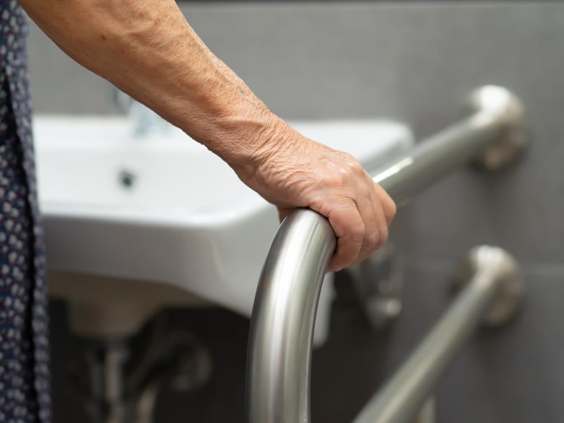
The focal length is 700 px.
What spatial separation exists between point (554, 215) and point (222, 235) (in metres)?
0.53

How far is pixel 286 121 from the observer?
2.99 ft

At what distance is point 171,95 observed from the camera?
350 mm

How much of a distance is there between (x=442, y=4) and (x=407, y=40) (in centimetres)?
6

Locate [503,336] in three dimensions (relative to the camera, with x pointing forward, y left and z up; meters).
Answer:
(0.90, -0.28, -0.16)

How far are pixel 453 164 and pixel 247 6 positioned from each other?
17.4 inches

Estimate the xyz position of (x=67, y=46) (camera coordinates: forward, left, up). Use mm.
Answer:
(335, 102, 79)

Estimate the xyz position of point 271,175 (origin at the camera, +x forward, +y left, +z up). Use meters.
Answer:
(0.37, 0.01, 0.02)

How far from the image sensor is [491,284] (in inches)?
32.3

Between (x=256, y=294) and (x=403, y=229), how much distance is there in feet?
2.01

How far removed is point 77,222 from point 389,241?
43cm

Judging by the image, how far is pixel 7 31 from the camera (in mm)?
453

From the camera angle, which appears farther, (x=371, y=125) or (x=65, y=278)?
(x=371, y=125)

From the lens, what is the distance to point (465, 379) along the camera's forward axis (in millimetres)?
921

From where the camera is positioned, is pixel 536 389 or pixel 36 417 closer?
pixel 36 417

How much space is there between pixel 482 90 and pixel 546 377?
1.23ft

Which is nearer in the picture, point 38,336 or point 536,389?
point 38,336

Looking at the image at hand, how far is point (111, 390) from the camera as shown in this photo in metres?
0.76

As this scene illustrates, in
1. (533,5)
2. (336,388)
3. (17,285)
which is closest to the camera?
(17,285)

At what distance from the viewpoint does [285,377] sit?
11.0 inches

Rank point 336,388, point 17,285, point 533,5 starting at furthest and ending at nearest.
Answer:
point 336,388 > point 533,5 > point 17,285

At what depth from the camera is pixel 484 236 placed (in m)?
0.89

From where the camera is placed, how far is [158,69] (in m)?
0.34
